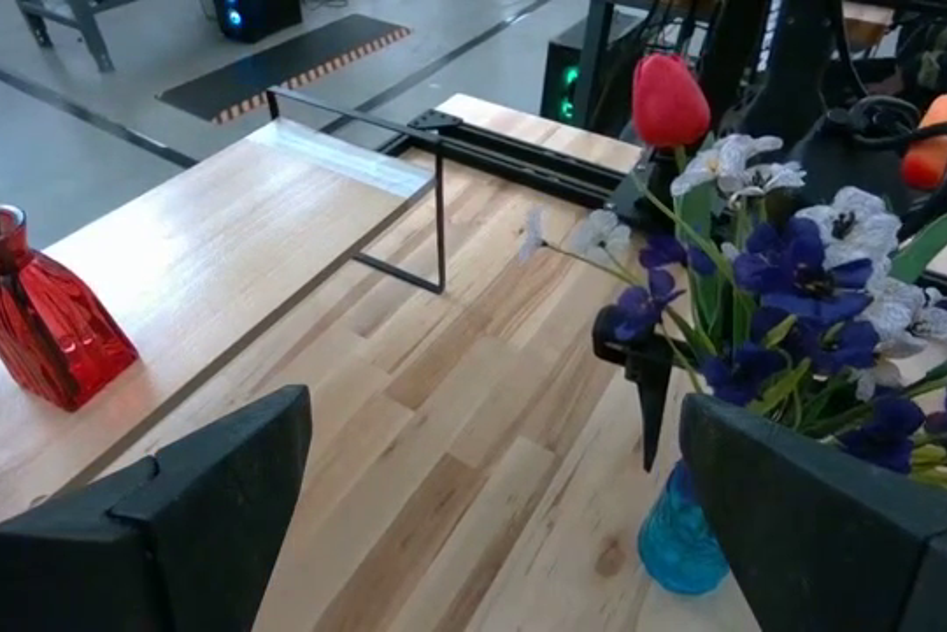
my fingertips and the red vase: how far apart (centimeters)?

30.6 centimeters

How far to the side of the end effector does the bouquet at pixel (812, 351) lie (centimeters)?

12.5 centimeters to the right

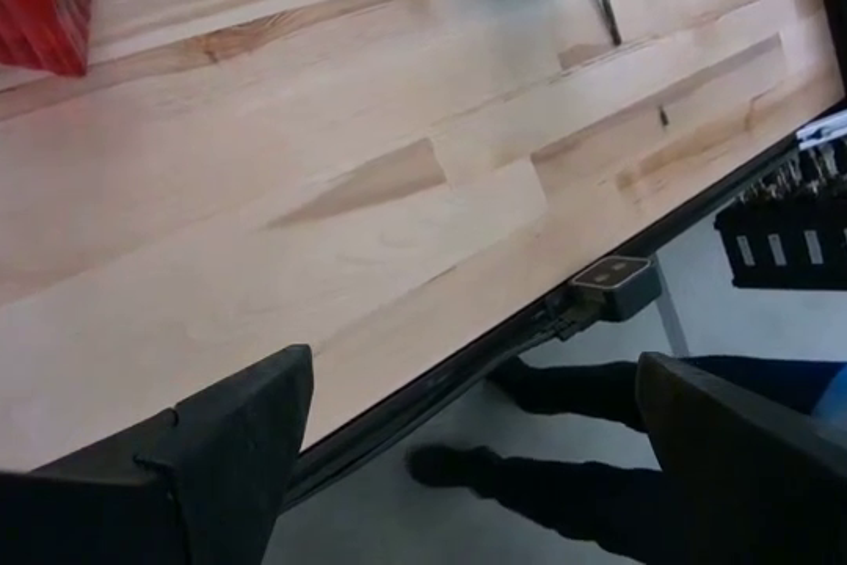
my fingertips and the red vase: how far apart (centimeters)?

24.9 centimeters

